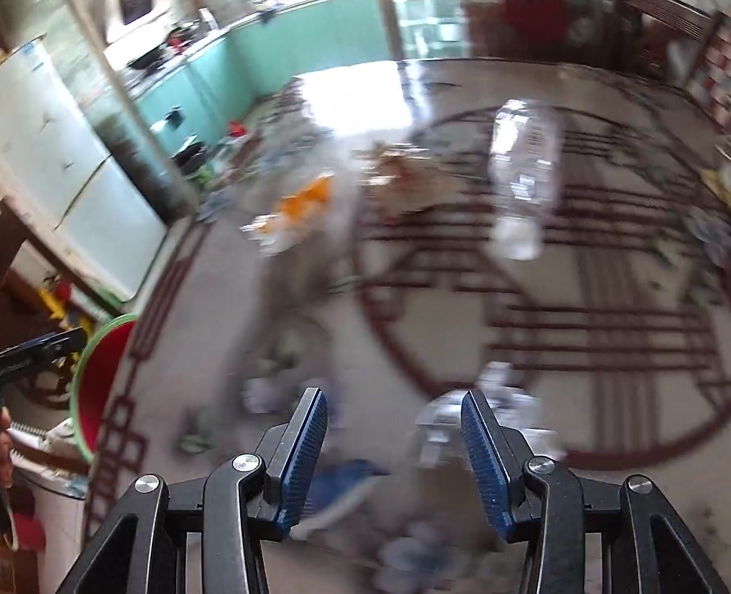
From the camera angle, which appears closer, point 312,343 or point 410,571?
point 410,571

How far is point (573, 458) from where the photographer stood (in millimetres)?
169

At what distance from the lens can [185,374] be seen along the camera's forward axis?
0.899 feet

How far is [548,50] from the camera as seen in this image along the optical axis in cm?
77.1

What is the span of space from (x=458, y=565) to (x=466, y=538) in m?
0.02

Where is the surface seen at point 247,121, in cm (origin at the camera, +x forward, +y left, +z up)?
(233.4, 92.5, 135.3)

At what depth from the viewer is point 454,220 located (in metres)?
0.29

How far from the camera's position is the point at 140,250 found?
1.58 m

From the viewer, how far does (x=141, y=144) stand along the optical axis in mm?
1408

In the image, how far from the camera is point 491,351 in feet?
0.73

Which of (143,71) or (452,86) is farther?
(143,71)

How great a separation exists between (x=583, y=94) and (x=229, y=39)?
272.4 cm

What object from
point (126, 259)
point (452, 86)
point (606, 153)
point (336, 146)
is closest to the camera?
point (606, 153)

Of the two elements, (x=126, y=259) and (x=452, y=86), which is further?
(x=126, y=259)

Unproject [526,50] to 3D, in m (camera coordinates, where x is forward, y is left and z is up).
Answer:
(0.793, -0.481, 0.777)

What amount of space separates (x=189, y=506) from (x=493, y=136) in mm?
416

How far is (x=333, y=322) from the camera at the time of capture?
0.26 m

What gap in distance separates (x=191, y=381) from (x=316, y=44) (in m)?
2.66

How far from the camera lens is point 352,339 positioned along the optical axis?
0.831 feet

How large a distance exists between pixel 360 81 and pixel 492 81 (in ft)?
0.73

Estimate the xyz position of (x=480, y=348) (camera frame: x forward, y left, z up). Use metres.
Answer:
(0.225, -0.078, -0.035)

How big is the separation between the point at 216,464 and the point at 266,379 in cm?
7.9

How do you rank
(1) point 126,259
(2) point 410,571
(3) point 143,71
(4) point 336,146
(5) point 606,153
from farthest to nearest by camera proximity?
(3) point 143,71
(1) point 126,259
(4) point 336,146
(5) point 606,153
(2) point 410,571
